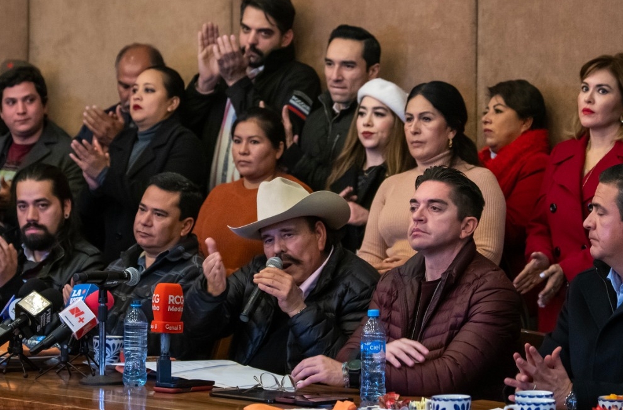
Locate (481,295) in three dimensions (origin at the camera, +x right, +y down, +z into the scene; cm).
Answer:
(50, 27, 628)

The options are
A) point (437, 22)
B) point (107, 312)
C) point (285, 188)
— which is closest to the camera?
point (107, 312)

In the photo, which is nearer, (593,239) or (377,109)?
(593,239)

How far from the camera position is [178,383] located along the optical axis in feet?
19.6

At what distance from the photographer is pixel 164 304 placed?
6135 mm

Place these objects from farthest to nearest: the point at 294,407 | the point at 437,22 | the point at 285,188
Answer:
the point at 437,22
the point at 285,188
the point at 294,407

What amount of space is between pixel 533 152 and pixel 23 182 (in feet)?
7.35

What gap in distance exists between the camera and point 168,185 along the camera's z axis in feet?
28.2

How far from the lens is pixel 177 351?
767 cm

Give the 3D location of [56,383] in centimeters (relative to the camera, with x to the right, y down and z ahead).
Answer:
(-75, 53, 627)

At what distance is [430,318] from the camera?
6.44 meters

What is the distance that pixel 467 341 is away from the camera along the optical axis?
6115 millimetres

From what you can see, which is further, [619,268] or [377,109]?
[377,109]

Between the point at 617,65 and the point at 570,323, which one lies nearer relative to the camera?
the point at 570,323

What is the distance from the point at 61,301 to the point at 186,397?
2150 millimetres

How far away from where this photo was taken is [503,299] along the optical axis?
6.25 m

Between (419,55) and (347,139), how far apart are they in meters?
1.30

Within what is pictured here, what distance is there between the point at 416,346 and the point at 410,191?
236cm

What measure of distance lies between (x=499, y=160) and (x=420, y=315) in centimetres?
267

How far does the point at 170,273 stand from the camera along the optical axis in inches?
320

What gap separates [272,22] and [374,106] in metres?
1.56

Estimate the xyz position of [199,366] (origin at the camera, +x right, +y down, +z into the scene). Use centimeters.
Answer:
(-36, 51, 671)

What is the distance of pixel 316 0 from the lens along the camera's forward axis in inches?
443
